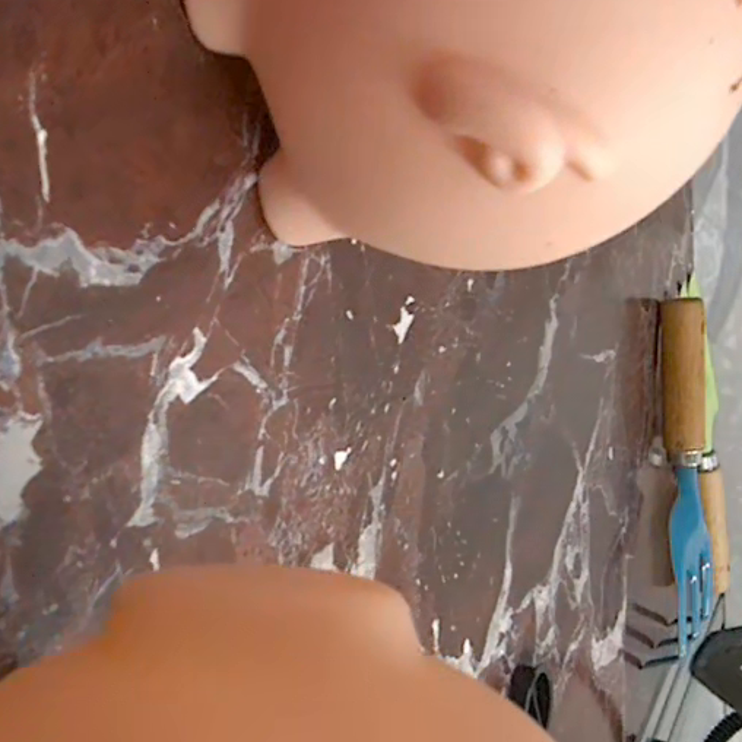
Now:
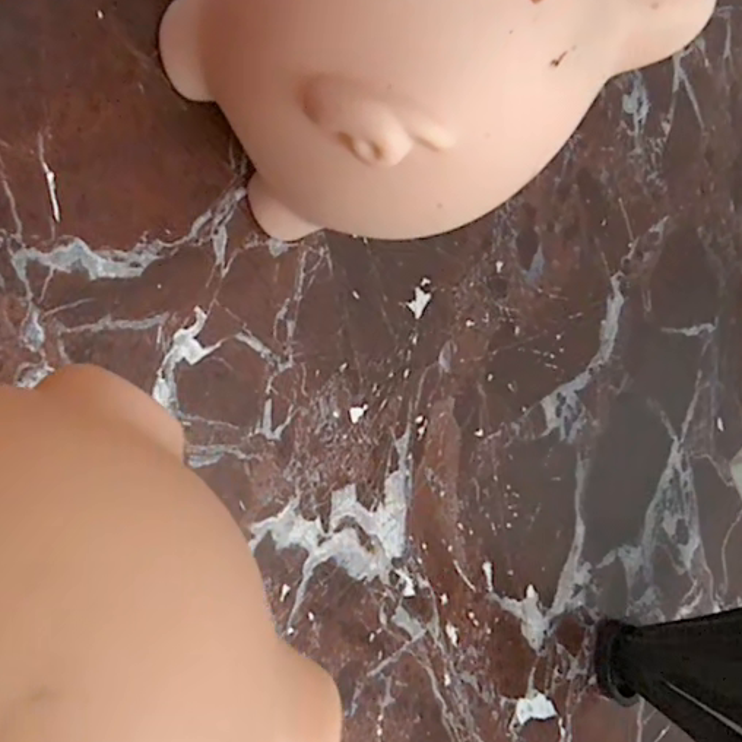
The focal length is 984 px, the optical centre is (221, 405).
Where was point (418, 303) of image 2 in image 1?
[402, 325]
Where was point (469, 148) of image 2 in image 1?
[616, 179]
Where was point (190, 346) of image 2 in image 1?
[185, 380]
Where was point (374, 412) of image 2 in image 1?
[356, 456]
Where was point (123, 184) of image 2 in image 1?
[126, 156]
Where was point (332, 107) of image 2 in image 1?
[466, 102]
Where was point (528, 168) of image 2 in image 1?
[645, 206]
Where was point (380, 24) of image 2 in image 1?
[557, 0]
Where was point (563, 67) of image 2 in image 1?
[734, 93]
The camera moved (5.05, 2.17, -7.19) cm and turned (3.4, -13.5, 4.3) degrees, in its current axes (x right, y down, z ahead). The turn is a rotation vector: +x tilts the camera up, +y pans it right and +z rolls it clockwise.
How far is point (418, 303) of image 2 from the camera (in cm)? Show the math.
In image 1: (402, 325)
Lens distortion: small
Corrected for the turn = (402, 325) rotated by (-3.4, 13.5, -4.3) degrees = (651, 357)
Shift in x = 651 - 418 = 233 px
Pixels from centre = 651 - 221 = 430 px
Depth = (focal length · move right - pixels from centre · move ahead) / shift = (984 · 5.05 - 430 · (-7.19)) / 233 = (4969.2 - (-3091.7)) / 233 = 8060.9 / 233 = 34.6 cm
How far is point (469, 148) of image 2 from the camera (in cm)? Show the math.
In image 1: (616, 179)
Lens distortion: small, but non-square pixels can throw off triangulation
Estimated depth ≈ 23.0 cm
